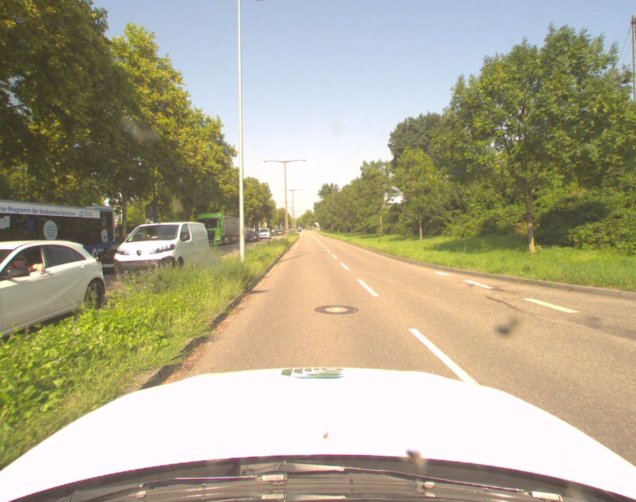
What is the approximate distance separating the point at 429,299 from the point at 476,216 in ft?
73.0

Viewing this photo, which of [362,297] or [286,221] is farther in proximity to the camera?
[286,221]

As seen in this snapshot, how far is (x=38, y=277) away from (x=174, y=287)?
232cm

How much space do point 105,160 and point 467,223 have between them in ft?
85.9

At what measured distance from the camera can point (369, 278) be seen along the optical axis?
41.7ft

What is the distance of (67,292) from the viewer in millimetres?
6348

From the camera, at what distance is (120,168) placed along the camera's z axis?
81.9 feet

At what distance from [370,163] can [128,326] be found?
42372 millimetres

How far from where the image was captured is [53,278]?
6070 mm

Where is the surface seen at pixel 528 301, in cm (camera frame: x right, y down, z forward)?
(454, 106, 844)

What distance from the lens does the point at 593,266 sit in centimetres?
1116

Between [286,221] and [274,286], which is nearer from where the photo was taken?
[274,286]

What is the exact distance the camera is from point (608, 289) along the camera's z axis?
9.10m

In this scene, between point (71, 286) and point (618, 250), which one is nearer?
point (71, 286)

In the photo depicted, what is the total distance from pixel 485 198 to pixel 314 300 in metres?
22.3

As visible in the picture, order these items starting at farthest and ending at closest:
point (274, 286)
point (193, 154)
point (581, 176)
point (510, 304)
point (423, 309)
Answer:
point (193, 154)
point (581, 176)
point (274, 286)
point (510, 304)
point (423, 309)

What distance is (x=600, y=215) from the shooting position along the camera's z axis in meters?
16.3

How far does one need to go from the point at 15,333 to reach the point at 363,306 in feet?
19.1

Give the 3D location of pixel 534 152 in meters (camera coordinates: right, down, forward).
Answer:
(7.76, -3.52, 13.64)

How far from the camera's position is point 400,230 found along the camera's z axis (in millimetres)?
47023

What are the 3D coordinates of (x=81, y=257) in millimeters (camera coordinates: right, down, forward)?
(-4566, 107, 7168)

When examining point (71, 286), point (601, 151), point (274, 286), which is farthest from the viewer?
point (601, 151)

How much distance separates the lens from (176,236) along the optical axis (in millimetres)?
13082
